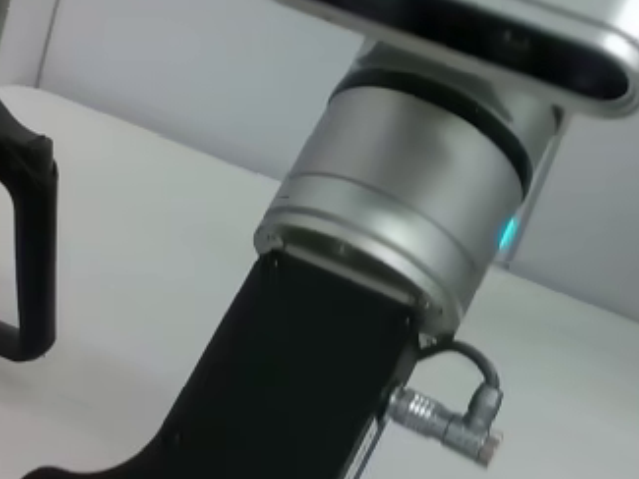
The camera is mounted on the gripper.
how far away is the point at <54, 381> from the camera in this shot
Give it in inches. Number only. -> 20.5
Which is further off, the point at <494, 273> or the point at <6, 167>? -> point at <494, 273>
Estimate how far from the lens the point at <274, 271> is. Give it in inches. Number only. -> 11.6
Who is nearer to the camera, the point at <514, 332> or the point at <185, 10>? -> point at <514, 332>
